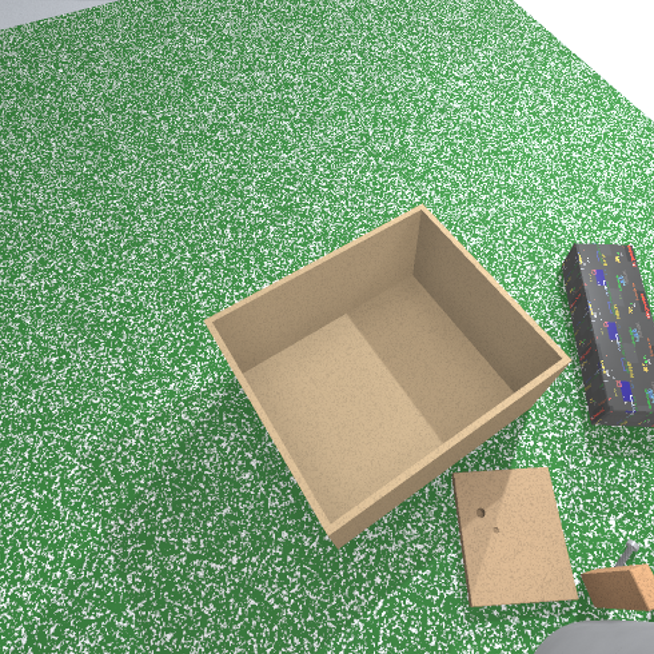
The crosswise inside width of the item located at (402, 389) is 177mm.
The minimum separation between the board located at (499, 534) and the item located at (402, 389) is 6mm.
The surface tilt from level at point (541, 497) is 0°.
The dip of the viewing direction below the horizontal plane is 62°.
